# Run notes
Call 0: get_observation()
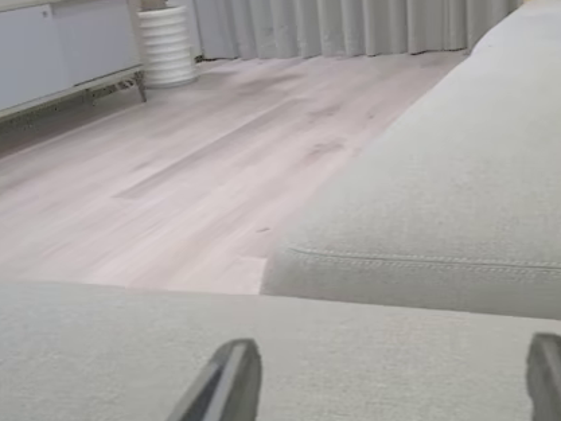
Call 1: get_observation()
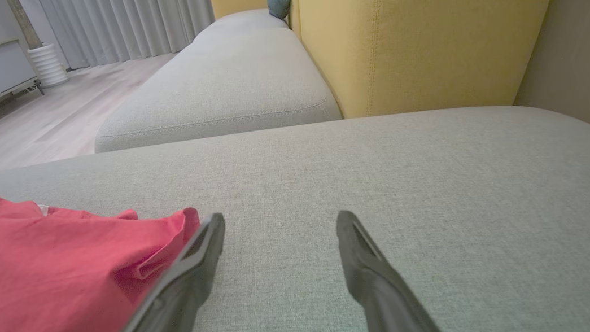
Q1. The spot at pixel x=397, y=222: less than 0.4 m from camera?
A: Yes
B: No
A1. A

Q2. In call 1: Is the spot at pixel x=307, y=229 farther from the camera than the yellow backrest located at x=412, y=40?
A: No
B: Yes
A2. A

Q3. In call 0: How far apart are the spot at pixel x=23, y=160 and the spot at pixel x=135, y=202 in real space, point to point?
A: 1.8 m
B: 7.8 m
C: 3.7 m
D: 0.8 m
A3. D

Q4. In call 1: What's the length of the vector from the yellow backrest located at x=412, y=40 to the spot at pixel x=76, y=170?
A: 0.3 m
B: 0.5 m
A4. B

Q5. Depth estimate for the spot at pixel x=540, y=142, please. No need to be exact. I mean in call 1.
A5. 0.3 m

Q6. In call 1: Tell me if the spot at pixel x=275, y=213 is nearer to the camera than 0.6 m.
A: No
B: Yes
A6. B

